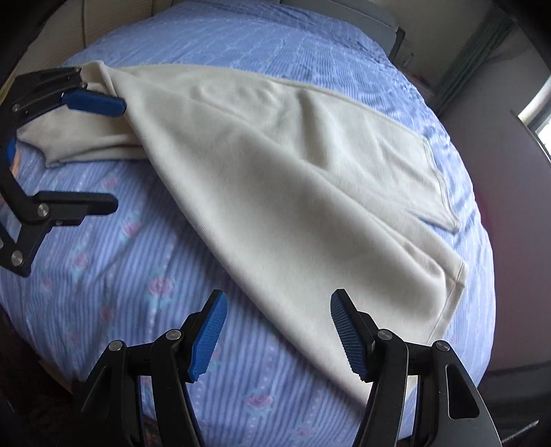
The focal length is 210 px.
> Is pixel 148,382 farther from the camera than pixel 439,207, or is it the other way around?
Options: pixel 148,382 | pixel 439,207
pixel 439,207
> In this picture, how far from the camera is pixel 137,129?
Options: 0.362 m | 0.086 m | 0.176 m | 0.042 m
0.176 m
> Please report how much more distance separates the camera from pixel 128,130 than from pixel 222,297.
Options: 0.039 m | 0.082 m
0.082 m
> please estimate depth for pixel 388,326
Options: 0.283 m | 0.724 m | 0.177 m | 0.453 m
0.177 m
